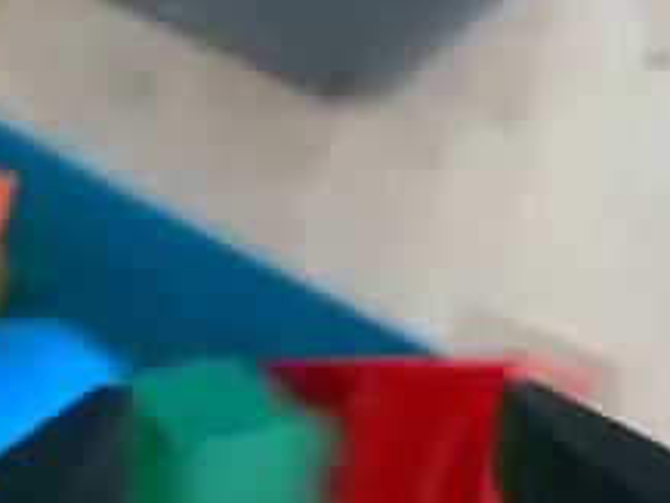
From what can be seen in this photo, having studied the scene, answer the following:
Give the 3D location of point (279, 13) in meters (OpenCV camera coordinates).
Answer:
(-0.014, -0.057, 0.241)

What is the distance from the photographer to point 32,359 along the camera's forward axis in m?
0.174

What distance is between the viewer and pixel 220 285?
0.192 m

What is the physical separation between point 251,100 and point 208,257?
0.080 meters

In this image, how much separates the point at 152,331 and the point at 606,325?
0.397 ft

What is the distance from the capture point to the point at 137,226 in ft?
0.600

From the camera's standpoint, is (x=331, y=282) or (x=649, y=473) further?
(x=331, y=282)

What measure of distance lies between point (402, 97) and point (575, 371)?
83 mm

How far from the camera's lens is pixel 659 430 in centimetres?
26.3

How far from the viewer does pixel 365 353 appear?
19.2cm

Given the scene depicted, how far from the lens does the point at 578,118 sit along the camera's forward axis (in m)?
0.282

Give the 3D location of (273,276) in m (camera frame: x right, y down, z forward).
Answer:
(-0.012, 0.004, 0.183)

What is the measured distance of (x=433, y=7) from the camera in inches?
8.59

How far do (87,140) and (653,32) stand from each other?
165mm

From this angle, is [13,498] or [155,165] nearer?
[13,498]

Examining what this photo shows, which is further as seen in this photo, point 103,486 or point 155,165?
point 155,165

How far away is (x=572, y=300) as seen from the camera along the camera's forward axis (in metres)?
0.266

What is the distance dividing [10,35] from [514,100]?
0.439 feet

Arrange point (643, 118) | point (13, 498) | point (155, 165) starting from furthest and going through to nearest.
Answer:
point (643, 118) > point (155, 165) > point (13, 498)

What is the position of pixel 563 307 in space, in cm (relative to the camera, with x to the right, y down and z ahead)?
(5.7, 1.4, 26.4)

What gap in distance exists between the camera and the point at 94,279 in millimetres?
202

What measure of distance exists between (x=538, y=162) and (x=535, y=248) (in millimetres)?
24

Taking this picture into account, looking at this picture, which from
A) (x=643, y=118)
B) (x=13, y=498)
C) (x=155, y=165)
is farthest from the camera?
(x=643, y=118)
